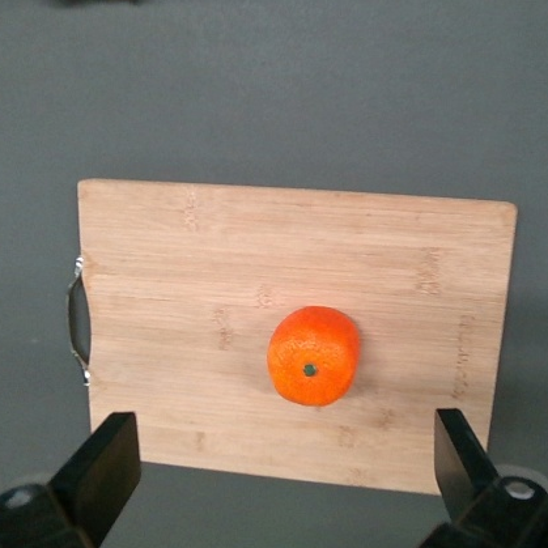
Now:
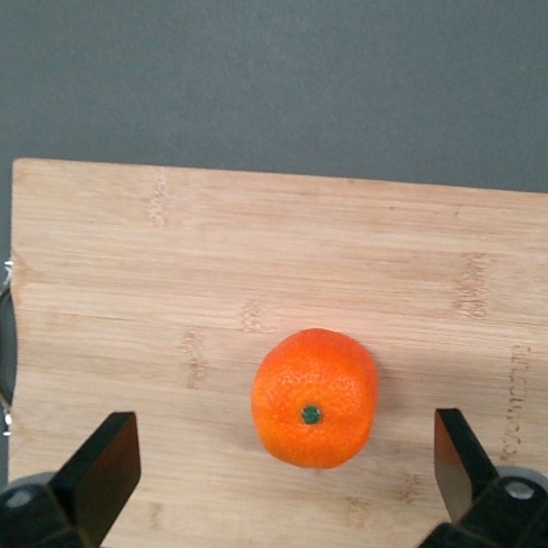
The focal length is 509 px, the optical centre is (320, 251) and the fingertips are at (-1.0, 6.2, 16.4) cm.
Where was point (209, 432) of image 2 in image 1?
[237, 381]
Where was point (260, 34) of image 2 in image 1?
[264, 77]
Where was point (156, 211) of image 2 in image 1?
[189, 219]
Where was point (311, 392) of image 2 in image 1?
[309, 355]
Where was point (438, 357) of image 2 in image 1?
[405, 325]
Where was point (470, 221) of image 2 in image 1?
[427, 224]
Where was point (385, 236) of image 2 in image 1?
[363, 235]
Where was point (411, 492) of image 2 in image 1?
[387, 421]
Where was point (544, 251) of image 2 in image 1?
[484, 246]
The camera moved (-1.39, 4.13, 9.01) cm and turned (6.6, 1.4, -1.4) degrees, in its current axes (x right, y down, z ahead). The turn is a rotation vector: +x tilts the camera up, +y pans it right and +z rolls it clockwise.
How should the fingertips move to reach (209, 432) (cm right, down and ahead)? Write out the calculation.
In image 1: (237, 381)
Lens distortion: small
Corrected for the turn = (237, 381) rotated by (-6.6, -1.4, 1.4) degrees = (217, 444)
Shift in y = 444 - 432 = 12 px
Pixels from centre = 444 - 251 = 193 px
Depth = (focal length * move down - pixels from centre * move ahead) / shift = (509 * 4.13 - 193 * 9.01) / 12 = (2102.17 - 1738.93) / 12 = 363.24 / 12 = 30.3 cm
Right of the camera = (x - centre x) * depth / focal length = (209 - 320) * 30.3 / 509 = -6.6 cm
Down from the camera = (y - centre y) * depth / focal length = (432 - 251) * 30.3 / 509 = 10.8 cm
Offset = (right, down, depth) - fingertips = (-6.6, 10.8, 30.3) - (-1.0, 6.2, 16.4) = (-5.6, 4.6, 13.9) cm
Between the fingers? no
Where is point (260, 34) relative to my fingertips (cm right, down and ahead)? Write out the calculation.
In image 1: (264, 77)
Lens distortion: small
Corrected for the turn = (264, 77) rotated by (-6.6, -1.4, 1.4) degrees = (257, 138)
Shift in y = 138 - 34 = 104 px
Pixels from centre = 138 - 251 = -113 px
Depth = (focal length * move down - pixels from centre * move ahead) / shift = (509 * 4.13 - (-113) * 9.01) / 104 = (2102.17 - (-1018.13)) / 104 = 3120.3 / 104 = 30.0 cm
Right of the camera = (x - centre x) * depth / focal length = (260 - 320) * 30.0 / 509 = -3.5 cm
Down from the camera = (y - centre y) * depth / focal length = (34 - 251) * 30.0 / 509 = -12.8 cm
Offset = (right, down, depth) - fingertips = (-3.5, -12.8, 30.0) - (-1.0, 6.2, 16.4) = (-2.5, -19.0, 13.6) cm
Between the fingers? no
